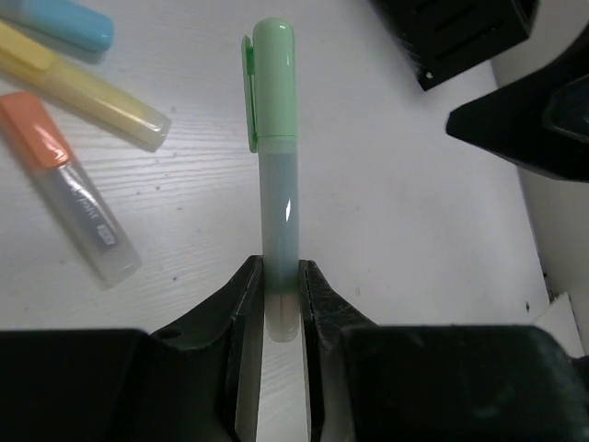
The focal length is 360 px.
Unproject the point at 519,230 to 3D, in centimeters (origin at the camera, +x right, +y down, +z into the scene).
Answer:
(37.4, 0.7, 60.1)

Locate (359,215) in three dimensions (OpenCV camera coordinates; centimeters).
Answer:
(6.3, -1.0, 36.2)

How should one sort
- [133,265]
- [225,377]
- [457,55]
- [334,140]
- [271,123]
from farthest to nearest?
[457,55], [334,140], [133,265], [271,123], [225,377]

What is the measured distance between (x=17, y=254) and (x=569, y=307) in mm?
823

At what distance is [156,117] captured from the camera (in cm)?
24.7

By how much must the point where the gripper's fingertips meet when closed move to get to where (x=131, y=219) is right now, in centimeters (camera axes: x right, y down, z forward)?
(-10.1, -2.0, 8.2)

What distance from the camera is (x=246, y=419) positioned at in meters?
0.085

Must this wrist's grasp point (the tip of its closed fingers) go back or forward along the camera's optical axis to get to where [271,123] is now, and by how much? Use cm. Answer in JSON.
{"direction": "back", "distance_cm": 2.4}

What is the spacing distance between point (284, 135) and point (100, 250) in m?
0.152

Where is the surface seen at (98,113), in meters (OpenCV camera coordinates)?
(-0.126, -0.071, 0.225)

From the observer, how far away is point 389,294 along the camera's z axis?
14.58 inches

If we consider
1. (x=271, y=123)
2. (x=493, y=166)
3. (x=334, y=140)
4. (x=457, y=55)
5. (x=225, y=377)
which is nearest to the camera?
(x=225, y=377)

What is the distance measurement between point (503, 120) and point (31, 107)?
25.7cm

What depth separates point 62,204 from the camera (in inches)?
8.15

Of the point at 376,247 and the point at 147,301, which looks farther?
the point at 376,247

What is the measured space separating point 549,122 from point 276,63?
0.092m

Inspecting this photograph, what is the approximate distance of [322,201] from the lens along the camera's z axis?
0.336 meters

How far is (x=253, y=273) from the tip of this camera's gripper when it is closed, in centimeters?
2.9

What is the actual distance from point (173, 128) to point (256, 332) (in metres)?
0.203

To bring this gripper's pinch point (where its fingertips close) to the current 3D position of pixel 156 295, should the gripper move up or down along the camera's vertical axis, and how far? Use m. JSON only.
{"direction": "down", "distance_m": 0.029}

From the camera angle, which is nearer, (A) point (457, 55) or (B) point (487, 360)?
(B) point (487, 360)

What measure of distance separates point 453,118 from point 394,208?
21.8 cm

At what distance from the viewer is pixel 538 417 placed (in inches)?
1.15

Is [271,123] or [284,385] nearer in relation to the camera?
[271,123]

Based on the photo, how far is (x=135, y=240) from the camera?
23.1 centimetres

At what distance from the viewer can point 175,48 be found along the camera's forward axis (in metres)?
0.271

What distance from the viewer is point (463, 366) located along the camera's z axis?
3.2 centimetres
